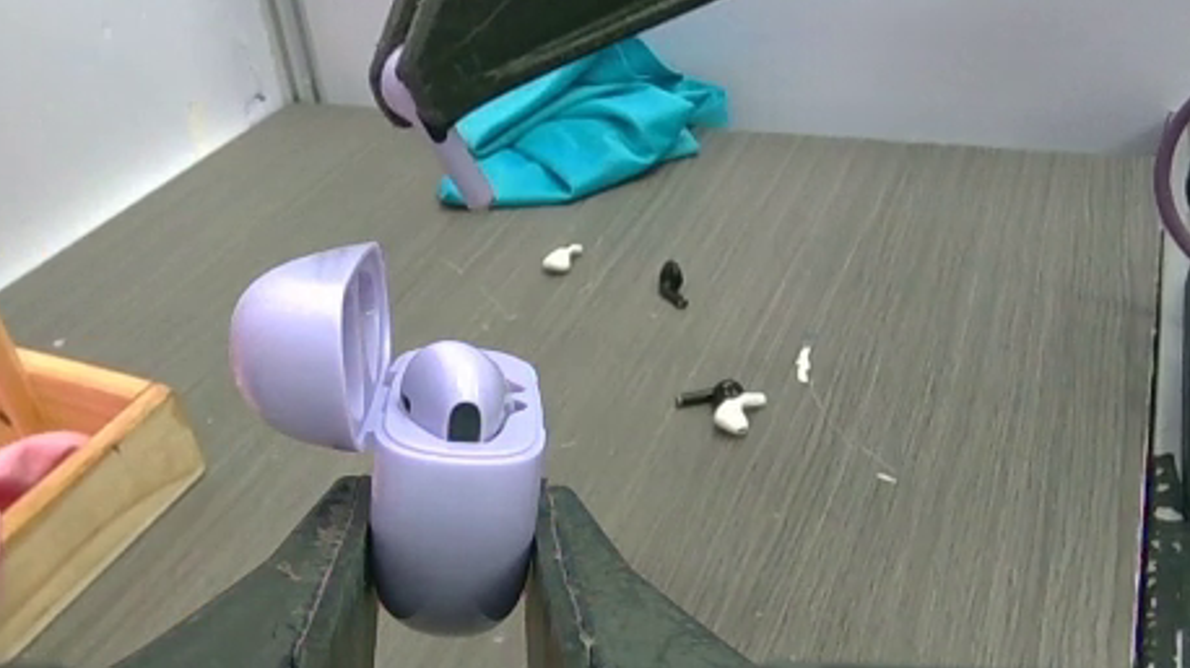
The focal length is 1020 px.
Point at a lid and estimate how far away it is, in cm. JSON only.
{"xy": [310, 323], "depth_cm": 11.7}
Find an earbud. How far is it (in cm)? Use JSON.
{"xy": [453, 388], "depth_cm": 11.8}
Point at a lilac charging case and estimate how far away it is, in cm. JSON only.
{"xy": [453, 500], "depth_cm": 11.3}
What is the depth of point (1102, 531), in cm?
40.2
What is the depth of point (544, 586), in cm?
10.5
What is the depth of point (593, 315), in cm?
58.5
